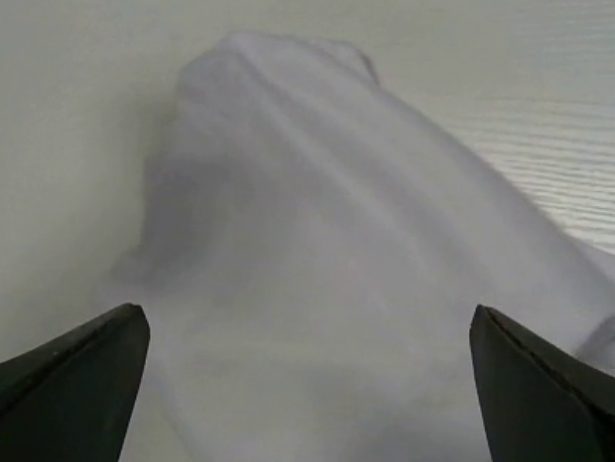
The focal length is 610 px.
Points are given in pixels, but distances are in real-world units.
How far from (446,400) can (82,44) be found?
14.80 inches

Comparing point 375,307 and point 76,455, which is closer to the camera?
point 76,455

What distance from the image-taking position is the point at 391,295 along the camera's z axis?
0.972 ft

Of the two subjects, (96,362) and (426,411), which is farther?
(426,411)

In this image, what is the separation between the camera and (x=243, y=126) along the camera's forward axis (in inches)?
14.42

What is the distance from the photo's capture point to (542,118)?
26.8cm

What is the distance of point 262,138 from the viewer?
0.356 meters

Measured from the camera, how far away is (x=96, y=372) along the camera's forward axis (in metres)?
0.120

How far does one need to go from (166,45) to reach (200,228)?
0.137 m

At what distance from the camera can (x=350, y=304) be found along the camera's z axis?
0.308 meters

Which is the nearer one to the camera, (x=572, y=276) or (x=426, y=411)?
(x=572, y=276)

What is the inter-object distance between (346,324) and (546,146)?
0.420ft

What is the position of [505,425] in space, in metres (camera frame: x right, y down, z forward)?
(0.040, 0.040, 0.120)

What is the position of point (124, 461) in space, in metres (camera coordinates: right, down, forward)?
(-0.115, 0.145, 0.380)

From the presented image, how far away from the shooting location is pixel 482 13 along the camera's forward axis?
11.51 inches

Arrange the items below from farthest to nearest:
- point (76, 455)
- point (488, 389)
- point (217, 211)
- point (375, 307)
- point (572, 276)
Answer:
point (217, 211) > point (375, 307) > point (572, 276) > point (488, 389) > point (76, 455)

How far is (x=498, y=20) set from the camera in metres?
0.287

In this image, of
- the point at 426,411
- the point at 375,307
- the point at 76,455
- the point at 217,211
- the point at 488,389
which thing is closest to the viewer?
the point at 76,455

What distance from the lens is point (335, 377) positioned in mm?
304

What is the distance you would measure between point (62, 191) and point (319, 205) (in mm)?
228

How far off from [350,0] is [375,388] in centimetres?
20.8

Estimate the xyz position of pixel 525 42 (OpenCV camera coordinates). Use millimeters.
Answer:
(101, -87, 278)

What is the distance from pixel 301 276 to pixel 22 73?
0.334 metres
